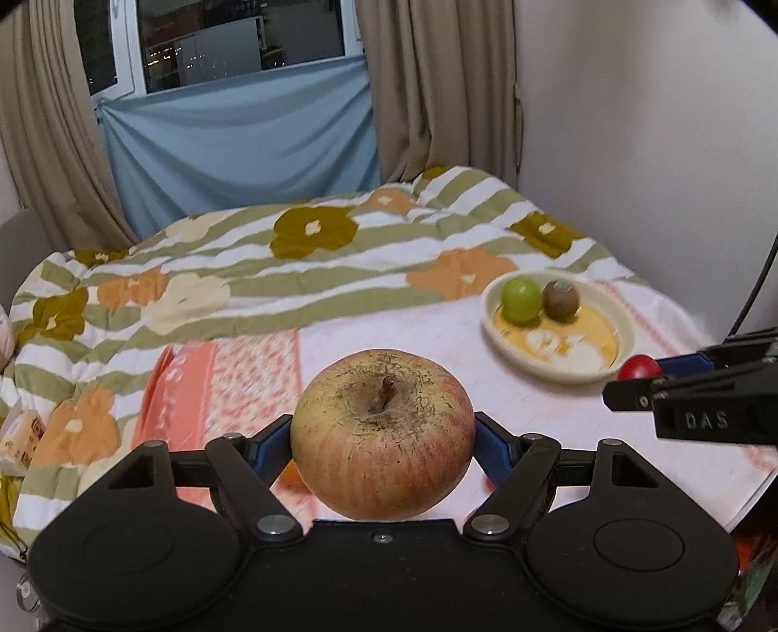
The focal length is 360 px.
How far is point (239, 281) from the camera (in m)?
0.848
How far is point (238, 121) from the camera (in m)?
1.195
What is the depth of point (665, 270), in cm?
85.5
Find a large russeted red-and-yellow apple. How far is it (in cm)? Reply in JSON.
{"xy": [382, 430], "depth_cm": 11.4}
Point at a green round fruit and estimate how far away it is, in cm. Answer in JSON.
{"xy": [522, 299], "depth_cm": 39.6}
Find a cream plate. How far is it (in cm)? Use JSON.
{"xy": [584, 349], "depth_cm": 37.9}
